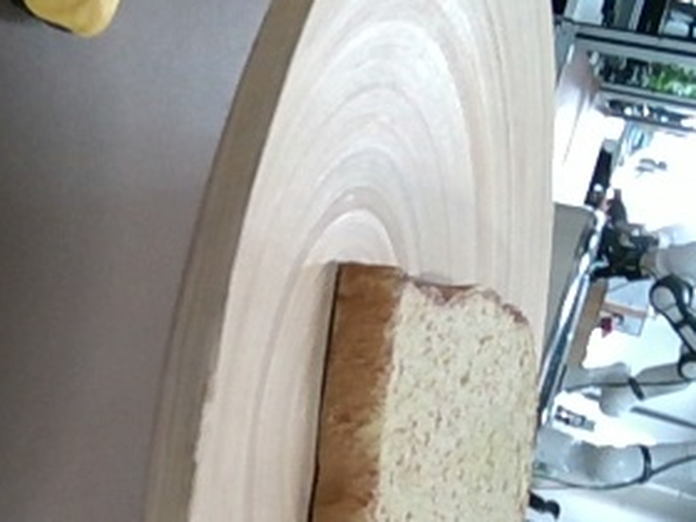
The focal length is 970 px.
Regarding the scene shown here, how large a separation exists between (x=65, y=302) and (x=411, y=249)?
15.2 cm

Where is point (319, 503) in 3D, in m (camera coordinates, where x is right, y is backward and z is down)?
(-0.008, -0.256, 0.065)

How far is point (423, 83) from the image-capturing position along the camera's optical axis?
0.901ft

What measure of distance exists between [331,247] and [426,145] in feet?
0.176

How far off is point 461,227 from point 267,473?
12.4cm

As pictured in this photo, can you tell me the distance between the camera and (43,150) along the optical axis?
33.5cm

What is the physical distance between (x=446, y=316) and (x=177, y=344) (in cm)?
15.2

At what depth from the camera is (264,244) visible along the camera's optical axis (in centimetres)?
22.0

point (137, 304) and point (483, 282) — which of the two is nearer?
point (483, 282)

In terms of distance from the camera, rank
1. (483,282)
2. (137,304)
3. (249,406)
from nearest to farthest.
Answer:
(249,406) → (483,282) → (137,304)

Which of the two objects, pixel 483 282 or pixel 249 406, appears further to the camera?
pixel 483 282

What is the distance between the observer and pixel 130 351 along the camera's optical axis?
44.1cm

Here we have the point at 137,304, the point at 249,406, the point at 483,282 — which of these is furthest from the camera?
the point at 137,304

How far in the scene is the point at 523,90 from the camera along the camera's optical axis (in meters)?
0.328

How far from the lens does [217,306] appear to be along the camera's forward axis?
14.2 cm

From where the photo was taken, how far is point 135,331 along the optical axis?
0.442 metres

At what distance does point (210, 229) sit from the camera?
14.9 cm

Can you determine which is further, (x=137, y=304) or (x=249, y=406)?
(x=137, y=304)

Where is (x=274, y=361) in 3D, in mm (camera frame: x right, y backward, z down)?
(-18, -234, 25)

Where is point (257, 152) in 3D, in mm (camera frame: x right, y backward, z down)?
(-14, -151, -16)

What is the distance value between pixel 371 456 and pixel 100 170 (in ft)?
0.592

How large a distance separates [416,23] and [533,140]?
0.101m

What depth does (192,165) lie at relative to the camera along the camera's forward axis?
0.458 meters
